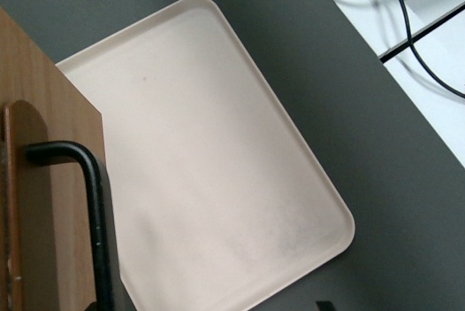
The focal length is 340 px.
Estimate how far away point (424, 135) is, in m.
0.434
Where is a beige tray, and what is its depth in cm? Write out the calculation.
Position in the image: (230, 211)
Edges: (107, 38), (265, 298)
Apparent size = √((265 − 107)² + (298 − 38)²) = 304 px
Real size ≈ 39.0 cm
Distance from the camera = focal length × real size ÷ apparent size = 340 × 39.0 ÷ 304 = 43.6 cm
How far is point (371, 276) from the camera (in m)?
0.404
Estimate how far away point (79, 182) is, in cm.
20.5
